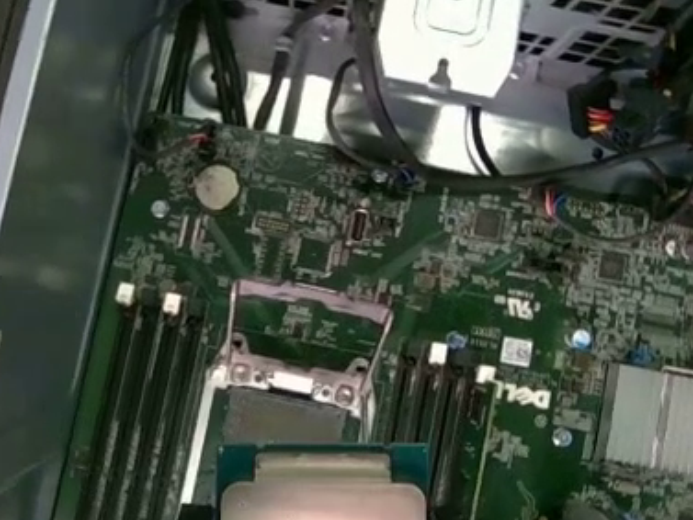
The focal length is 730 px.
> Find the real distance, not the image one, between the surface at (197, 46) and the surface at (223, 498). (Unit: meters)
0.256 m
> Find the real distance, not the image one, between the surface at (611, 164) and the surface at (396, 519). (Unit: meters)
0.221 m
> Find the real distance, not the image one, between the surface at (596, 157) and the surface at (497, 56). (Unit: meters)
0.123 m
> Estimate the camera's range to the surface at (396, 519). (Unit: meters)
0.149 m
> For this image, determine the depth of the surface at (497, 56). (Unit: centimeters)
25.5 cm
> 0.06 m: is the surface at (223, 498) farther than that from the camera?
yes
